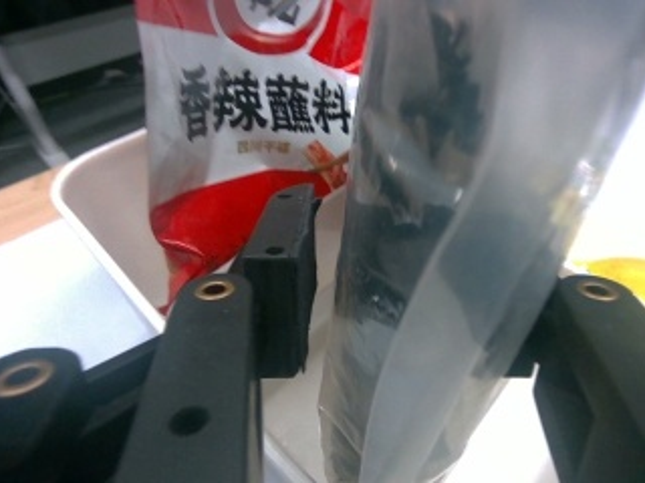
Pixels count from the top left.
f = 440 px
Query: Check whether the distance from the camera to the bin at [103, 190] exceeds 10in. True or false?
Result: False
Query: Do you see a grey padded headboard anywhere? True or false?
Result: False
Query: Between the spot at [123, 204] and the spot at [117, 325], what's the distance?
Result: 3.1in
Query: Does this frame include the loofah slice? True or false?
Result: False
